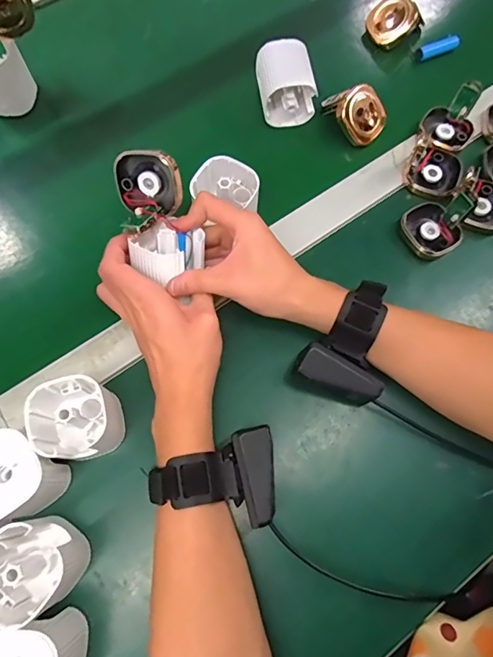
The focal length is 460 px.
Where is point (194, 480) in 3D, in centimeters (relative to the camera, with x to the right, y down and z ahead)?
(-3.6, 10.6, 32.0)

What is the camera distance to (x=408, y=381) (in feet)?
1.240

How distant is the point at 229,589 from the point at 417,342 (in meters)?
0.229

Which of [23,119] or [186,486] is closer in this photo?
[186,486]

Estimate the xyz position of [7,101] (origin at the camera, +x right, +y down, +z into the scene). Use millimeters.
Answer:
(-250, -238, 476)

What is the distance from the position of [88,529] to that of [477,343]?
0.339 meters

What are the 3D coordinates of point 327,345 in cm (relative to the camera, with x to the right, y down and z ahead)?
(6.6, 1.3, 37.2)

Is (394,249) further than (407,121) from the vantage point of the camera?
No

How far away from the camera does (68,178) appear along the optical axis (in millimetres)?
489

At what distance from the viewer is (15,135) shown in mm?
482

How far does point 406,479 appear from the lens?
380 millimetres

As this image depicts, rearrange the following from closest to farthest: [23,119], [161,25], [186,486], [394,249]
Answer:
1. [186,486]
2. [394,249]
3. [23,119]
4. [161,25]

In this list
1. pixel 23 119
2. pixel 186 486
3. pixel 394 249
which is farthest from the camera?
pixel 23 119

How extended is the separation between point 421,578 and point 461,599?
2.06 inches

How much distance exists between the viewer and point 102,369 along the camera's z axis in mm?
398

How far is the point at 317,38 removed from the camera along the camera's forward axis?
526 millimetres

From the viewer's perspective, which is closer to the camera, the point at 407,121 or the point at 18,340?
the point at 18,340

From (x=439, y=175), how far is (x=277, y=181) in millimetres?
183

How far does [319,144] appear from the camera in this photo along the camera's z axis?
51.6 centimetres

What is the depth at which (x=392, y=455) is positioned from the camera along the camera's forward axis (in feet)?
1.261

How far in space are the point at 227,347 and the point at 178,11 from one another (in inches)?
17.10

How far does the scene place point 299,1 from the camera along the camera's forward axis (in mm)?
560

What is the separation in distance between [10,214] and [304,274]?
31.0cm
